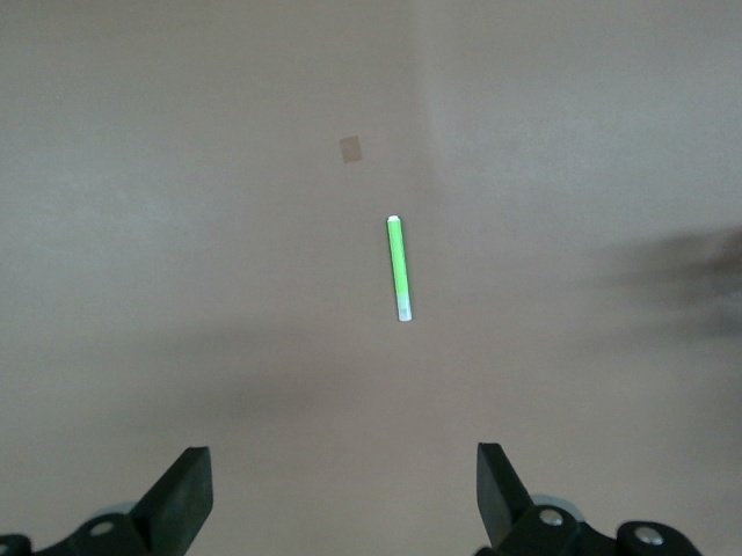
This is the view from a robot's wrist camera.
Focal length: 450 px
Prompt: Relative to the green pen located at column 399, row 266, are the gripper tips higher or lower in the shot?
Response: Lower.

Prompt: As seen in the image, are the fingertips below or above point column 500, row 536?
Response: Above.

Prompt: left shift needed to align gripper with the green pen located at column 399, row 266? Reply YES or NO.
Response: NO.

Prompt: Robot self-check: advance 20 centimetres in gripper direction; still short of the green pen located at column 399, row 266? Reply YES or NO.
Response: YES.

